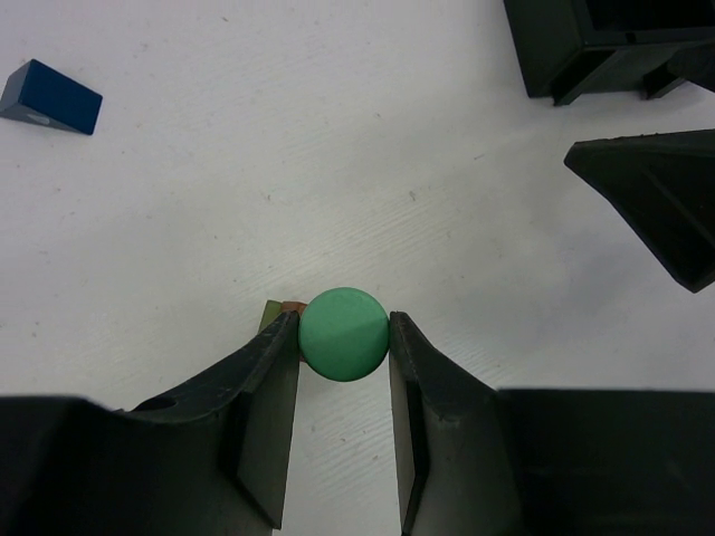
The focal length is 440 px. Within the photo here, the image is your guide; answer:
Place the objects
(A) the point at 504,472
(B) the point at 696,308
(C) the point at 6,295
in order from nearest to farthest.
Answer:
(A) the point at 504,472, (C) the point at 6,295, (B) the point at 696,308

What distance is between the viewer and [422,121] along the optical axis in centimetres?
32.8

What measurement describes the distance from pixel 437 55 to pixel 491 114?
0.206ft

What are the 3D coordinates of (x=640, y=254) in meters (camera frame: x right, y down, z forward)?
(0.220, -0.014, 0.343)

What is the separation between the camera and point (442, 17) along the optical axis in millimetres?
348

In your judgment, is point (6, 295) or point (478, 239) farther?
point (478, 239)

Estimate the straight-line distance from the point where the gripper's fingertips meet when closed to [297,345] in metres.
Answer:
0.02

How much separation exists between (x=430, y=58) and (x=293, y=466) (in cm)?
31.1

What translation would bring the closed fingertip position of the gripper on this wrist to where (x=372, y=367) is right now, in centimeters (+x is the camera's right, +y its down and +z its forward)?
(1.1, 0.6, -1.1)

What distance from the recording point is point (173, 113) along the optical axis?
0.29m

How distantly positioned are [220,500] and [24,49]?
34.2 centimetres

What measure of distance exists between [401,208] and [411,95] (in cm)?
9.1

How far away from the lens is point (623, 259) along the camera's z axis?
1.118 feet

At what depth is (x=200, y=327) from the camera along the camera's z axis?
0.889ft

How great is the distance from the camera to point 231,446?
2.89 inches

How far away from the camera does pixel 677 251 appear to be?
0.633 ft

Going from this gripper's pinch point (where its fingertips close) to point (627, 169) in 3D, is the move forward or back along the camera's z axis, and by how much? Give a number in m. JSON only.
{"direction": "forward", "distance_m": 0.043}

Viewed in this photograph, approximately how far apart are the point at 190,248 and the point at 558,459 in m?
0.28

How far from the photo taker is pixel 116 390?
0.26 metres

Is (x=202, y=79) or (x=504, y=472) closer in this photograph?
(x=504, y=472)

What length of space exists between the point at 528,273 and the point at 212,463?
0.977 feet

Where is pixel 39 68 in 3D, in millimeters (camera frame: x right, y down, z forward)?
(-193, -120, 255)

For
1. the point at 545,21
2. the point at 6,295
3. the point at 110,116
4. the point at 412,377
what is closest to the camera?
the point at 412,377

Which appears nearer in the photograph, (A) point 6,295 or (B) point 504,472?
(B) point 504,472

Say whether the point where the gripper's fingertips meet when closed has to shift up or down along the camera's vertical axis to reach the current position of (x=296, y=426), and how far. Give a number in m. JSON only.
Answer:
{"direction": "down", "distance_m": 0.072}

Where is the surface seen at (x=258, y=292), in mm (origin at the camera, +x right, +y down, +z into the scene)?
(-69, 13, 282)

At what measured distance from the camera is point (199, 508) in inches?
2.56
